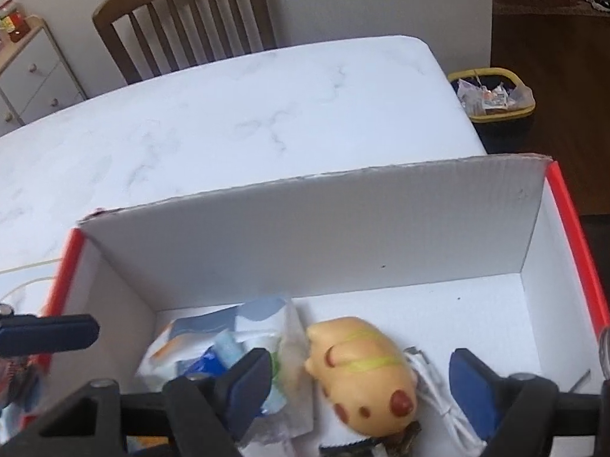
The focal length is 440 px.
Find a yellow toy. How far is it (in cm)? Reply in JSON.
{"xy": [360, 369], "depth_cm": 21.7}
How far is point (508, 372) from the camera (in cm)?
25.4
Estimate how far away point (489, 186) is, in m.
0.221
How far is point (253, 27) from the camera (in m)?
1.043
